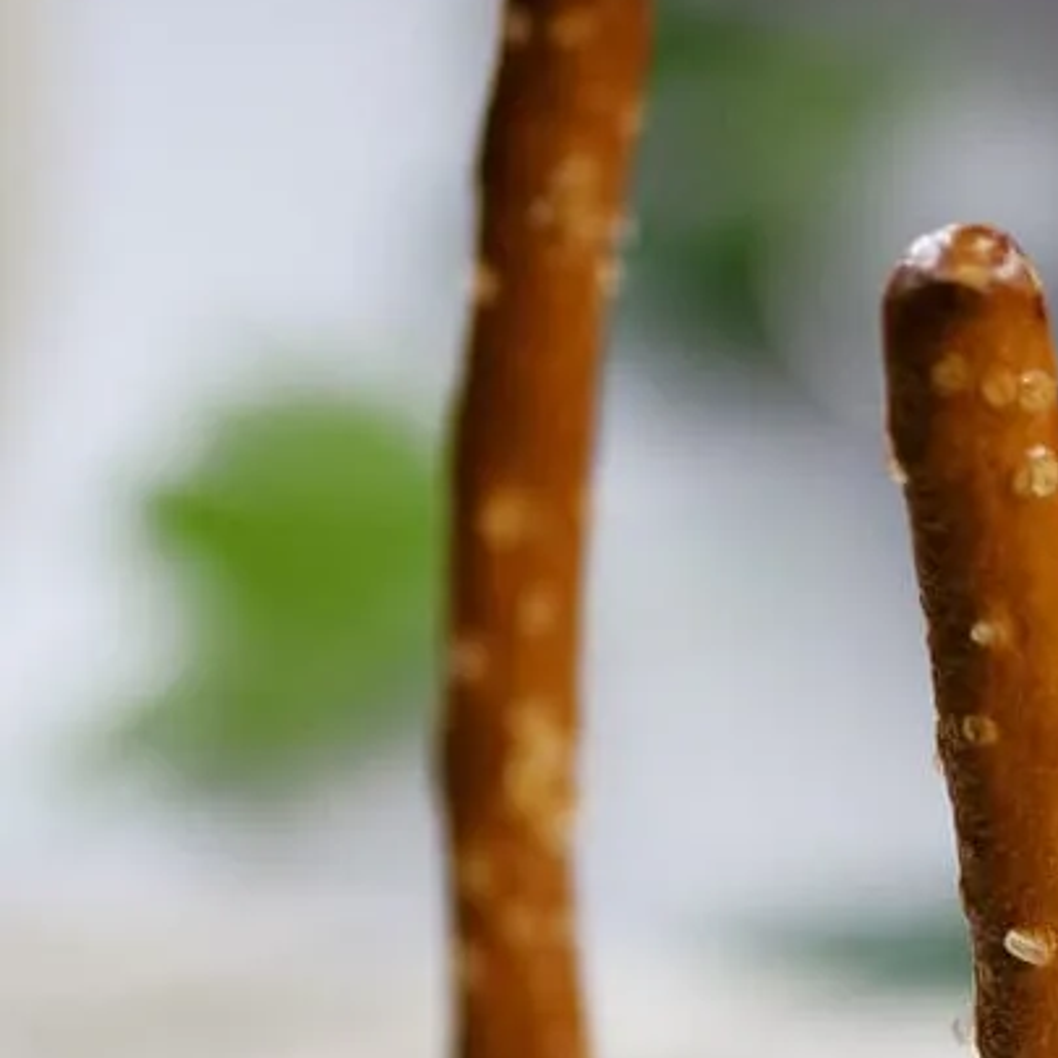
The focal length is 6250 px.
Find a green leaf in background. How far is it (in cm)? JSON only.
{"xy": [291, 589], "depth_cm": 56.3}
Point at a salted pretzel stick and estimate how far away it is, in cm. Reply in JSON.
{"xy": [1030, 962], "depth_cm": 27.0}
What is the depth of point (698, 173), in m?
0.67
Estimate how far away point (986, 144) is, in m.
0.68
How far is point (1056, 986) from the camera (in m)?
0.27
